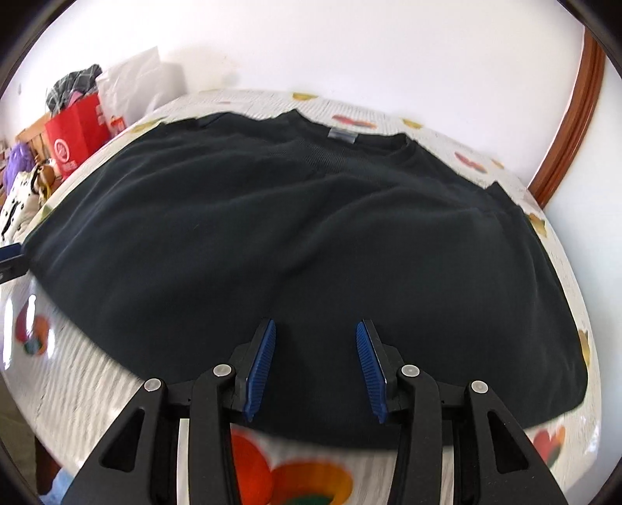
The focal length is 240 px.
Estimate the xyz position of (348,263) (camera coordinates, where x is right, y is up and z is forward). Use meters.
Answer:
(0.019, 0.001, 0.139)

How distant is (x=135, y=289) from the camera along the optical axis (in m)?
0.104

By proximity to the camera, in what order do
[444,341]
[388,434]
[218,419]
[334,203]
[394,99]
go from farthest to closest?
[394,99] → [334,203] → [444,341] → [388,434] → [218,419]

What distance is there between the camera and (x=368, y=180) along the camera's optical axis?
193mm

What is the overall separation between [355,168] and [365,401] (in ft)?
0.629

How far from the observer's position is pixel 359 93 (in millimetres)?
417

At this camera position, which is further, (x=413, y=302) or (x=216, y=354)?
(x=413, y=302)

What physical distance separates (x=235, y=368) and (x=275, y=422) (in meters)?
0.043

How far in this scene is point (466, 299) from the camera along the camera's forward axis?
13.0 cm

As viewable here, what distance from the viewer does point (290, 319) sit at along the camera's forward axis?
0.118 meters

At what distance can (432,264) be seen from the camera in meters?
0.144

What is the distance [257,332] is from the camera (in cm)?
9.8

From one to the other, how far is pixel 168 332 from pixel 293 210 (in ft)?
0.348

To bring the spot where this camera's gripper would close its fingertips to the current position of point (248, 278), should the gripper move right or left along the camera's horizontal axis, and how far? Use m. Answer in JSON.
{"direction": "left", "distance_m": 0.037}

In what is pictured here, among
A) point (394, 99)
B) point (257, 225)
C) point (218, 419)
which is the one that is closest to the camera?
point (218, 419)

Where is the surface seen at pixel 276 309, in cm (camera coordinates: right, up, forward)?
(-2.0, -2.3, 11.9)

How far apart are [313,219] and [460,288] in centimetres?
10.6

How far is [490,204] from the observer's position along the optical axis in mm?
233

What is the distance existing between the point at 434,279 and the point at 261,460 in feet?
0.468

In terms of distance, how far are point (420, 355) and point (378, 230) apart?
0.084 m

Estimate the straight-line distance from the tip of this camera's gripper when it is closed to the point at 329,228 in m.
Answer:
0.063

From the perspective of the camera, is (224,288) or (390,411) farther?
(224,288)

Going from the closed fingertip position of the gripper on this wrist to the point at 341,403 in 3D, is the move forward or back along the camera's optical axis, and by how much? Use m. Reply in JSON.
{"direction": "back", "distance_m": 0.032}

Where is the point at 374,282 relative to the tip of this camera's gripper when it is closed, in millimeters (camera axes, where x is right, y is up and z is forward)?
(32, 26, 5)

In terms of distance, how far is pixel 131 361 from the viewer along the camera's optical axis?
9.2 centimetres

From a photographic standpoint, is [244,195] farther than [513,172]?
No

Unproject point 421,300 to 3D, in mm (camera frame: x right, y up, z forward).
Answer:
(61, -21, 129)
